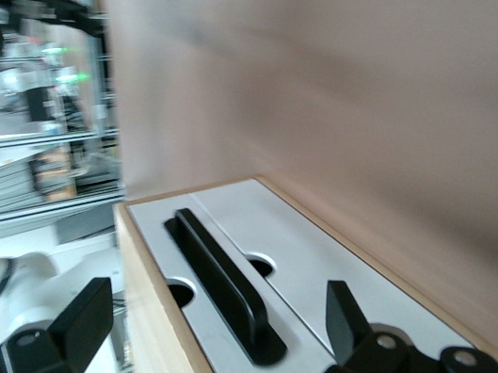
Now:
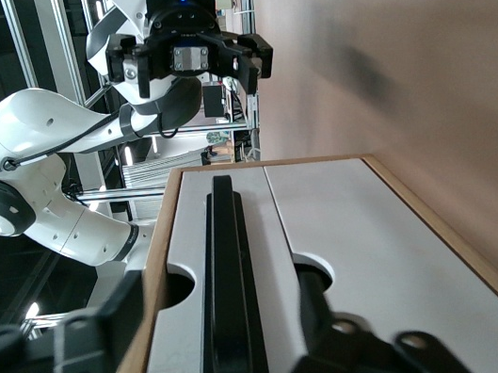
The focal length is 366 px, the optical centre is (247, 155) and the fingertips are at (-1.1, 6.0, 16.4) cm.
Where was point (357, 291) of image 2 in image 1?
[292, 271]
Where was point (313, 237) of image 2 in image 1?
[251, 241]
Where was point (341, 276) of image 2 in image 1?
[278, 263]
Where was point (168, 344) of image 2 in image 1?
[202, 324]
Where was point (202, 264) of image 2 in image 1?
[190, 274]
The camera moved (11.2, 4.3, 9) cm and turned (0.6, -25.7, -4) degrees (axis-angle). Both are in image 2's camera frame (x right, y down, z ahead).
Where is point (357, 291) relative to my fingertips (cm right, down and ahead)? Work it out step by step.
Same point in image 1: (292, 271)
Lens distortion: small
Corrected for the turn = (292, 271) rotated by (-0.6, 25.7, 4) degrees = (472, 306)
Parallax in x = 472 - 357 = 115 px
Pixels from centre = 472 - 247 = 225 px
Depth = (focal length * move right - pixels from centre * move ahead) / parallax = (366 * 11.2 - 225 * 9) / 115 = (4099.2 - 2025) / 115 = 2074.2 / 115 = 18.0 cm
Right of the camera = (x - centre x) * depth / focal length = (357 - 247) * 18.0 / 366 = 5.4 cm
Down from the camera = (y - centre y) * depth / focal length = (291 - 155) * 18.0 / 366 = 6.7 cm
Offset = (right, down, depth) - fingertips = (5.4, 6.7, 18.0) - (-1.1, 6.0, 16.4) = (6.5, 0.7, 1.6) cm
Between the fingers? no
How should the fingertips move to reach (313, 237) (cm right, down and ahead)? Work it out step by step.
Same point in image 1: (251, 241)
Lens distortion: small
Corrected for the turn = (251, 241) rotated by (-0.6, 25.7, 4) degrees = (421, 261)
Parallax in x = 421 - 313 = 108 px
Pixels from centre = 421 - 247 = 174 px
Depth = (focal length * move right - pixels from centre * move ahead) / parallax = (366 * 11.2 - 174 * 9) / 108 = (4099.2 - 1566) / 108 = 2533.2 / 108 = 23.5 cm
Right of the camera = (x - centre x) * depth / focal length = (313 - 247) * 23.5 / 366 = 4.2 cm
Down from the camera = (y - centre y) * depth / focal length = (237 - 155) * 23.5 / 366 = 5.3 cm
Offset = (right, down, depth) - fingertips = (4.2, 5.3, 23.5) - (-1.1, 6.0, 16.4) = (5.3, -0.7, 7.1) cm
Between the fingers? no
